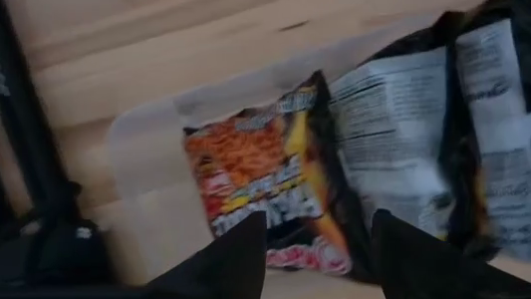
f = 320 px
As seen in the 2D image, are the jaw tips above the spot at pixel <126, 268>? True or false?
True.
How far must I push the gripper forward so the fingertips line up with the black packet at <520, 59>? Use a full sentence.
Projected onto the approach axis, the distance from the fingertips to the black packet at <520, 59> comes to 35 mm.
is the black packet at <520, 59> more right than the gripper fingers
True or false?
true
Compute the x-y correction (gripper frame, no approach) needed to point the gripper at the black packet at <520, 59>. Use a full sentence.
In the end effector's frame, pointing the fingers straight at the black packet at <520, 59> calls for a shift of 78 mm to the right and 54 mm up.
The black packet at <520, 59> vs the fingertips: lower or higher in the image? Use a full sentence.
In the image, the black packet at <520, 59> appears higher than the fingertips.
